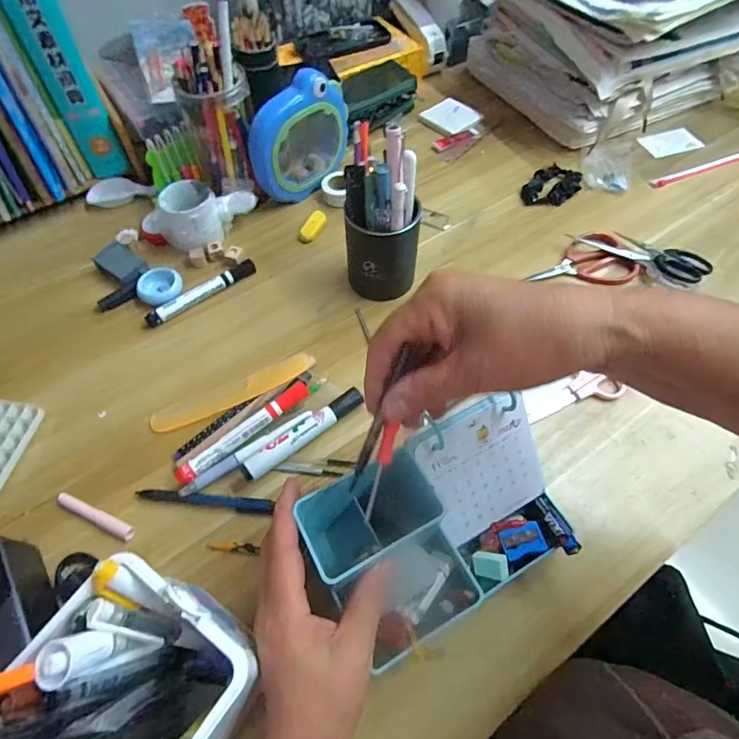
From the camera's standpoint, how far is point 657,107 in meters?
0.683

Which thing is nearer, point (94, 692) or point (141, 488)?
point (94, 692)

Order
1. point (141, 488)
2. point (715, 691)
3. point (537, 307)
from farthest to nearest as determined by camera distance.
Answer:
point (141, 488)
point (715, 691)
point (537, 307)

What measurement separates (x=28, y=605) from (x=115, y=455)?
0.132m

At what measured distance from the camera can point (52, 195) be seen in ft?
1.909

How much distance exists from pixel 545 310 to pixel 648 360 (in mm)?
53

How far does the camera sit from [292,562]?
0.269 meters

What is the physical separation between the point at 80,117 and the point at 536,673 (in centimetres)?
75.9

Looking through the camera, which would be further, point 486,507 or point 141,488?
point 141,488

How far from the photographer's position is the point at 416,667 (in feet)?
1.064

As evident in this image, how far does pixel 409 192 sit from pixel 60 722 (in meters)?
0.442

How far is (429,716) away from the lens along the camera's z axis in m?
0.309

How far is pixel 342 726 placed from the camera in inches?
9.81

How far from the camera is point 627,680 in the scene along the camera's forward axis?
0.278 m

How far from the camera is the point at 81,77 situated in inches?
20.51

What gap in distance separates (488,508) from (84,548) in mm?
339

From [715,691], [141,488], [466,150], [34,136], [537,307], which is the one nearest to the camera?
[537,307]

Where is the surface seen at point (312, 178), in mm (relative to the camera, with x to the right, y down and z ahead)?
(-77, -258, 589)

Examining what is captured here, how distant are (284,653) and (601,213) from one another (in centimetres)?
62.3

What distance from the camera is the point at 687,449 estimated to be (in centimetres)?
40.7

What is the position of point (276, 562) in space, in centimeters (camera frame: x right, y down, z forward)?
(-5.7, 11.9, 26.8)

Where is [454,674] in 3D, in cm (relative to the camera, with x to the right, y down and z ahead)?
(6.3, 22.5, 32.2)
